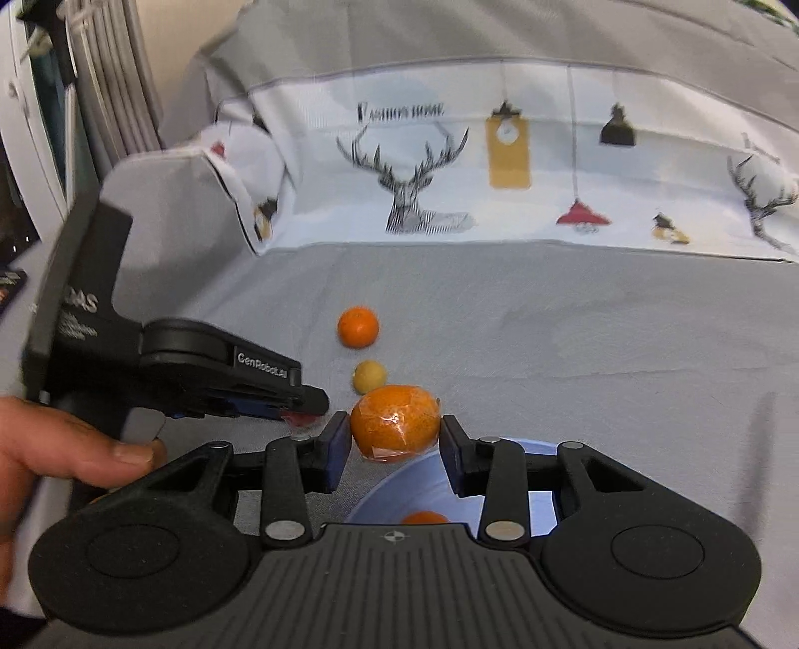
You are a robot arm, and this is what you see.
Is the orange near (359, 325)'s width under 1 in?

Nope

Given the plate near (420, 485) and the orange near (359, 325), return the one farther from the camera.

The orange

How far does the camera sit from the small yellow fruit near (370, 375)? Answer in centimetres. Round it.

Approximately 29 cm

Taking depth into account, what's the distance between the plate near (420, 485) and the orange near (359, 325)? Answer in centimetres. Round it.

Approximately 16 cm

